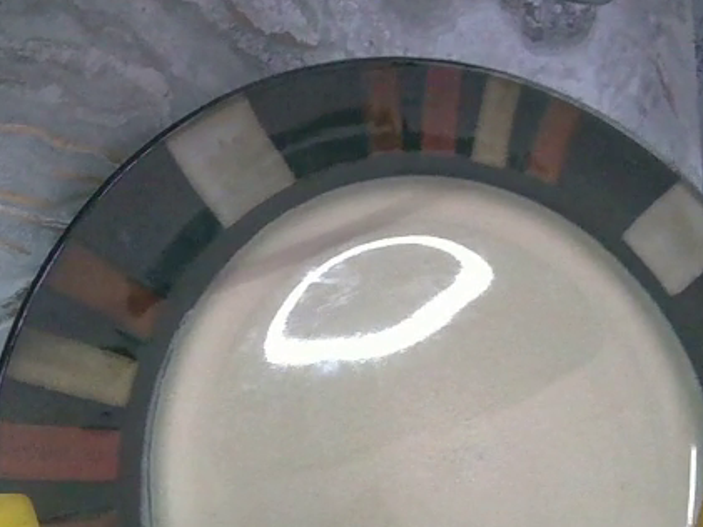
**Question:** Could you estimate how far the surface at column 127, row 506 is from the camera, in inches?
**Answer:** Estimated at 5.8 in.

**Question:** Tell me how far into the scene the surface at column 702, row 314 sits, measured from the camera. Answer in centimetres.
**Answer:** Roughly 19.9 cm.

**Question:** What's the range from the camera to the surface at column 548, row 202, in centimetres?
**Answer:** The surface at column 548, row 202 sits about 20.2 cm away.

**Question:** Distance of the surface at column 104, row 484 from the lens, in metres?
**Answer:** Estimated at 0.145 m.

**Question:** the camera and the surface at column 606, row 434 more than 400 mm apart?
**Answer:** No.

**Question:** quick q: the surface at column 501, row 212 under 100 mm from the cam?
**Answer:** No.

